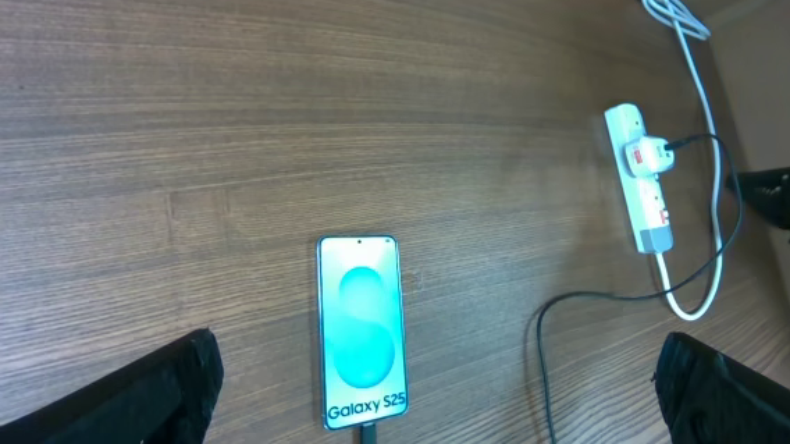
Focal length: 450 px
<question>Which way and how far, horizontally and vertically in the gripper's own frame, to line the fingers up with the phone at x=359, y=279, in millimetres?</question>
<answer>It's 70mm to the left and 152mm down.</answer>
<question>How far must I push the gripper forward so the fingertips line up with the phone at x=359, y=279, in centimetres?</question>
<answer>Still 22.9cm.</answer>
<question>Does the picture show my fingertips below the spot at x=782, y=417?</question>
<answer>No.</answer>
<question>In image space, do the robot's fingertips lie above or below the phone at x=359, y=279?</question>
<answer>In the 2D image, the robot's fingertips are below the phone at x=359, y=279.</answer>
